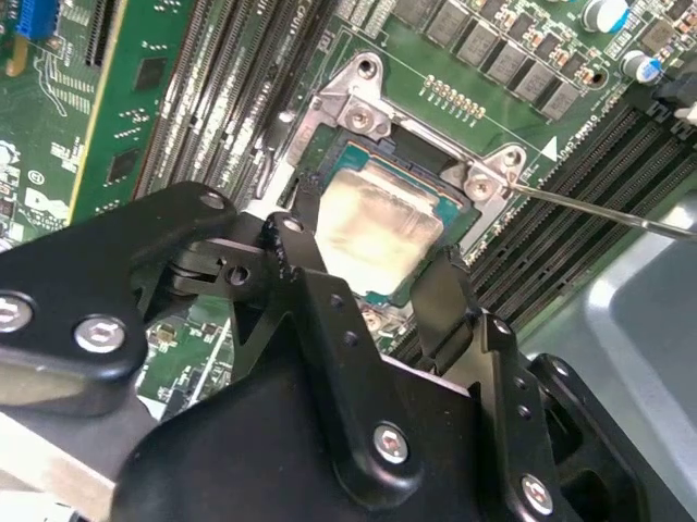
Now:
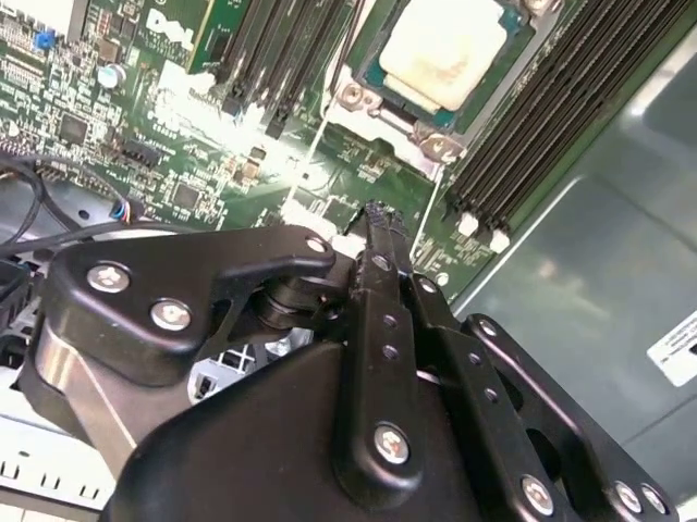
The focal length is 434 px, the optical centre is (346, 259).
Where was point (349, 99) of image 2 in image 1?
hidden
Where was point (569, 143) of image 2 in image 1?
[524, 319]
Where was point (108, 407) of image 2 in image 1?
on the gripper
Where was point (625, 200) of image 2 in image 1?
hidden
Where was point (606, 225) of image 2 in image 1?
hidden
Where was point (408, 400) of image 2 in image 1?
on the gripper
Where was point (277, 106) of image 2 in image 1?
hidden
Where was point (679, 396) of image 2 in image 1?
out of view
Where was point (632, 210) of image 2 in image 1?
hidden
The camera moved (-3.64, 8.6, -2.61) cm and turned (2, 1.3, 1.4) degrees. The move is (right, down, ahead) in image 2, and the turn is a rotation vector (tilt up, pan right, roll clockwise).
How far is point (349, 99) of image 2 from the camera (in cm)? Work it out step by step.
Match in image 1: hidden, so can't triangulate
Depth ≈ 19.1 cm
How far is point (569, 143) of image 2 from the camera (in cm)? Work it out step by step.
Match in image 1: (524, 319)
Lens distortion: small
With the camera's turn undone = (524, 319) rotated by (-2, -1.3, -1.4) degrees = (515, 330)
Parallax in y = 330 - 143 = 187 px
Pixels from centre = 330 - 259 = 71 px
Depth = (focal length × move down - pixels from centre × move ahead) / parallax = (434 × 8.6 - 71 × (-2.61)) / 187 = (3732.4 - (-185.31)) / 187 = 3917.71 / 187 = 21.0 cm
